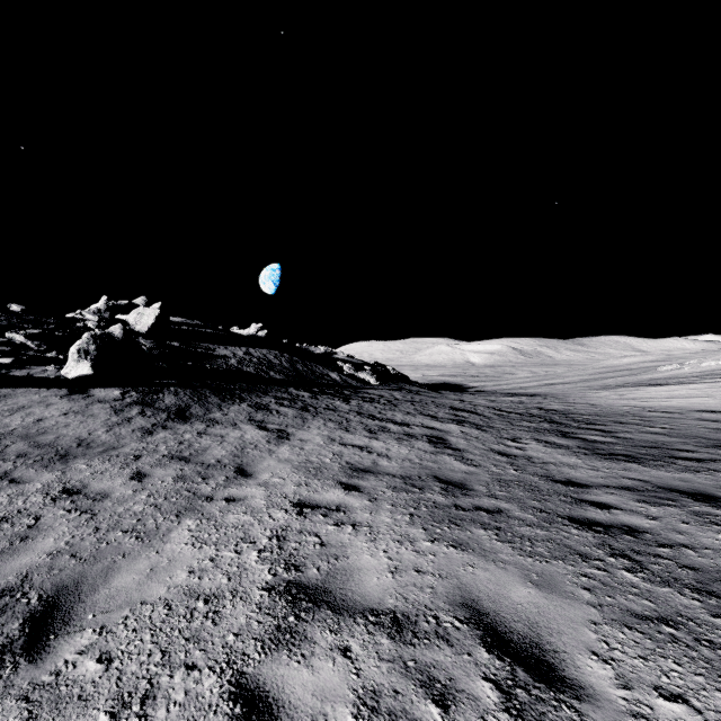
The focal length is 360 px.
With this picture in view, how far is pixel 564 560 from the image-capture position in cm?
405

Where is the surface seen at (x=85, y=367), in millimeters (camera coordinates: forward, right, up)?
(14547, -11115, -295)

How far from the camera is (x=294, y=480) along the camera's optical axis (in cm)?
682

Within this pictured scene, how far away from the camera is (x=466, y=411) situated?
16.9m

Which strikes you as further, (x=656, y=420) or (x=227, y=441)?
(x=656, y=420)

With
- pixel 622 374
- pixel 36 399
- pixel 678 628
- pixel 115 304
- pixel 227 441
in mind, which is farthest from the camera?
pixel 622 374

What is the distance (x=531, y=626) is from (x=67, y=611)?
14.1 ft

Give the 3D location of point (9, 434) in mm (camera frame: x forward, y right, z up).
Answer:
(8617, -8388, -1764)

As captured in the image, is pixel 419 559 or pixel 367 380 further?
pixel 367 380

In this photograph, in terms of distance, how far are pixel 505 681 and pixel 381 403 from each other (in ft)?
49.6

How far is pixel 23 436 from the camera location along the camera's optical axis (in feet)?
28.2

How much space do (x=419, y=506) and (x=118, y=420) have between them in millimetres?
9477

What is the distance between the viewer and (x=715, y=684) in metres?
2.44

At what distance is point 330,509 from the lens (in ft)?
17.9

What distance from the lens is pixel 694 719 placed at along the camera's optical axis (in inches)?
87.4

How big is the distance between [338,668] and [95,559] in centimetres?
341

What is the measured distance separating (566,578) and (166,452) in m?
8.27

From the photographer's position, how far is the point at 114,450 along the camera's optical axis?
8547 millimetres

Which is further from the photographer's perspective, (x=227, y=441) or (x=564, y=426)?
(x=564, y=426)

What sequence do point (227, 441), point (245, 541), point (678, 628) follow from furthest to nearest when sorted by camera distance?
point (227, 441)
point (245, 541)
point (678, 628)

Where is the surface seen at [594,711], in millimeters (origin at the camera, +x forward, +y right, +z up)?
(2297, 1489, -2236)

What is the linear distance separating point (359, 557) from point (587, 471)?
6.20m

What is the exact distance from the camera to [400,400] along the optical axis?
2014 cm
